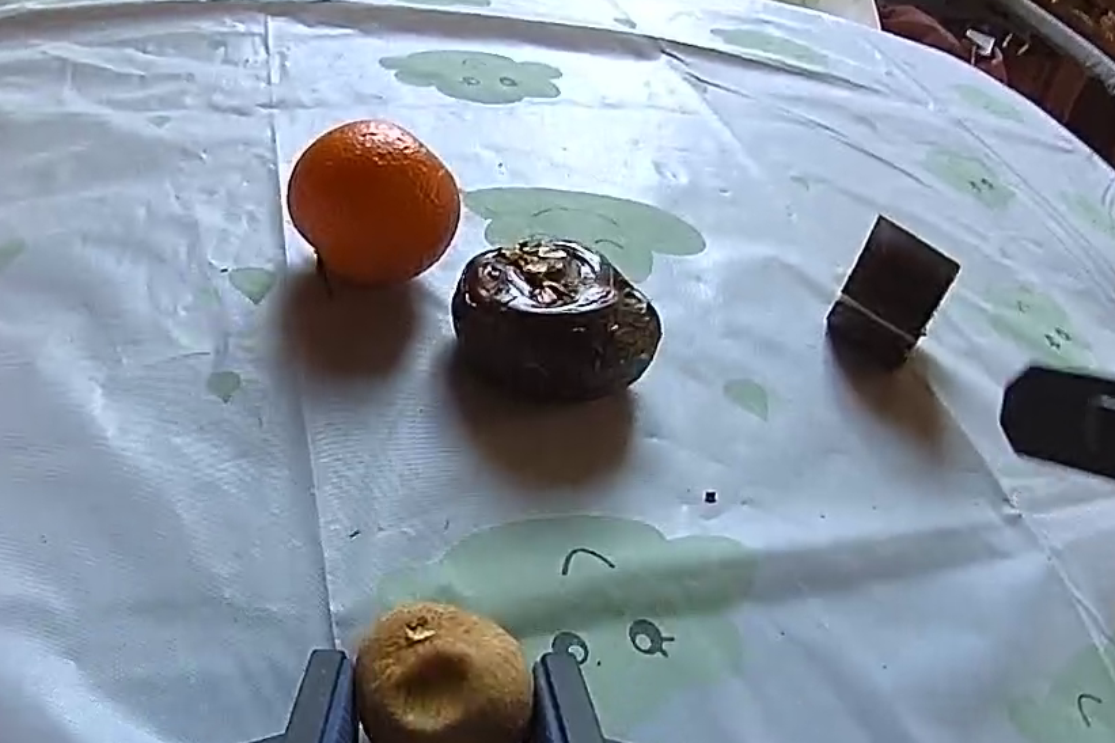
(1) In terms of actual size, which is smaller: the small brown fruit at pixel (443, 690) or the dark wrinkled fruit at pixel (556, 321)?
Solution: small brown fruit
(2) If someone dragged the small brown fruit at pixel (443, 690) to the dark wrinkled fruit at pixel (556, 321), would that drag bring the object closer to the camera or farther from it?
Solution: farther
